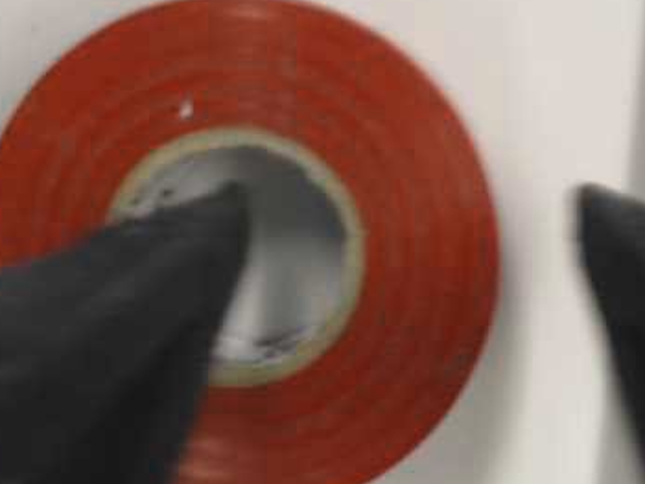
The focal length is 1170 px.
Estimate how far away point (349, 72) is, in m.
0.16
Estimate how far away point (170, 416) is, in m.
0.14
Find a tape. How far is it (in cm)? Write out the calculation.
Pixel: (398, 326)
Edges: (90, 36), (425, 438)
Size in the image = sqrt((425 - 90)^2 + (438 - 36)^2) = 523 px
Real size: about 7.3 cm
Distance from the camera = focal length * real size / size in the image = 1170 * 7.3 / 523 = 16.3 cm
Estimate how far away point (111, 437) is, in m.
0.13
